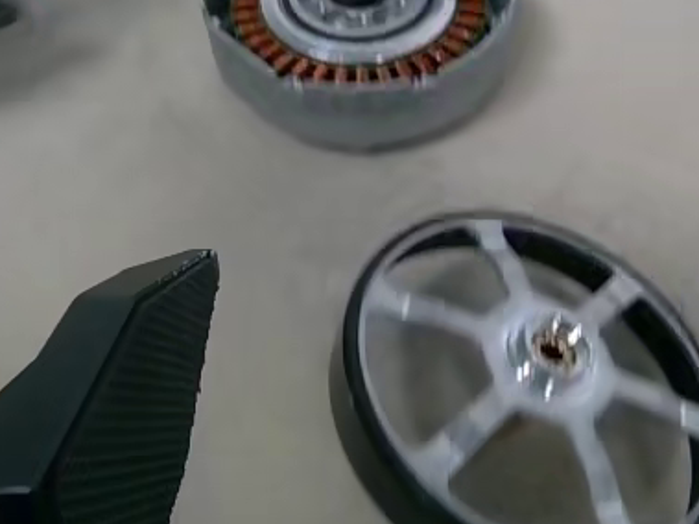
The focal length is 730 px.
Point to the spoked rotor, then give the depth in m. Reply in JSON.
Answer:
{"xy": [533, 395], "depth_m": 0.147}

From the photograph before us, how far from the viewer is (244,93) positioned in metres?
0.212

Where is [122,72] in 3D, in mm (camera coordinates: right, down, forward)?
(-71, -59, 226)

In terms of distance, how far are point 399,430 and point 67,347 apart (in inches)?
4.02

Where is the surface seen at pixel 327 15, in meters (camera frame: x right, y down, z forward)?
(-0.006, -0.070, 0.203)

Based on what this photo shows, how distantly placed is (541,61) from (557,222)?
6.1 cm

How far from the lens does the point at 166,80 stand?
224 mm

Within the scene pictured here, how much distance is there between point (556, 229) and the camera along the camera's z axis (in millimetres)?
176

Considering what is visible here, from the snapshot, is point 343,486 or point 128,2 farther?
point 128,2

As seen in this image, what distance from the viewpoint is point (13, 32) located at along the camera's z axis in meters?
0.236

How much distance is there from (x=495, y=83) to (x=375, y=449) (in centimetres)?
12.5

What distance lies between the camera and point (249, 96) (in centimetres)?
21.2

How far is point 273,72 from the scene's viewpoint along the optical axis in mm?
192

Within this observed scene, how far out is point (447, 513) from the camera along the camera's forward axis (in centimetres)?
13.3

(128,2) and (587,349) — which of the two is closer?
(587,349)

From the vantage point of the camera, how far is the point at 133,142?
0.692 feet

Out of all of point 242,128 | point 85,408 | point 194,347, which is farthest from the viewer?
point 242,128

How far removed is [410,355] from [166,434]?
0.094 m
